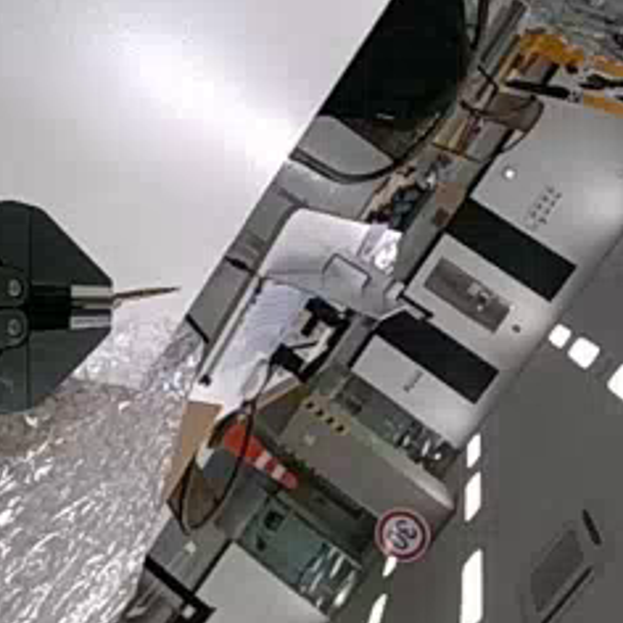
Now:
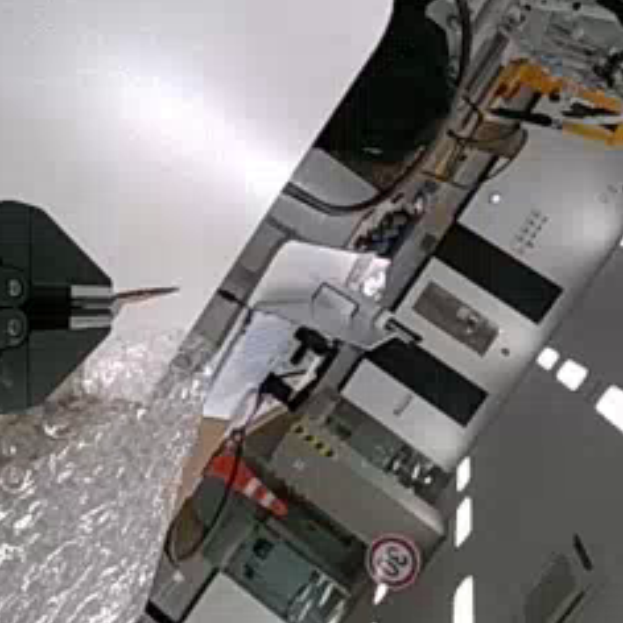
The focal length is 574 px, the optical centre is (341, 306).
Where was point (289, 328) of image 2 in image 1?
[300, 298]
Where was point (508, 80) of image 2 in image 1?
[524, 51]
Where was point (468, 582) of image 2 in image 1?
[477, 555]
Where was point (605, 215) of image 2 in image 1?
[621, 190]
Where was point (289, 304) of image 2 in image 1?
[299, 274]
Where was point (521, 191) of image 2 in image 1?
[535, 165]
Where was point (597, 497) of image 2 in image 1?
[607, 474]
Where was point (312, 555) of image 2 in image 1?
[322, 528]
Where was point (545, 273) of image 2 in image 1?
[557, 250]
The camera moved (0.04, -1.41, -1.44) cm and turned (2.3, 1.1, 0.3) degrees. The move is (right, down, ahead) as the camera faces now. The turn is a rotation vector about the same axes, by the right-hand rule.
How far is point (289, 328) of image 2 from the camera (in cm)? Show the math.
In image 1: (300, 298)
Lens distortion: small
With the camera's turn undone = (300, 298) rotated by (-2.3, -1.1, -0.3) degrees = (289, 321)
Disparity in y = 321 − 328 = -7 px, too small to triangulate
Estimated depth ≈ 137.3 cm
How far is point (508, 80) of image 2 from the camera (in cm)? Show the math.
In image 1: (524, 51)
Lens distortion: small
With the camera's turn undone = (524, 51) rotated by (-2.3, -1.1, -0.3) degrees = (508, 79)
Disparity in y = 79 − 80 = -1 px, too small to triangulate
Estimated depth ≈ 590.7 cm
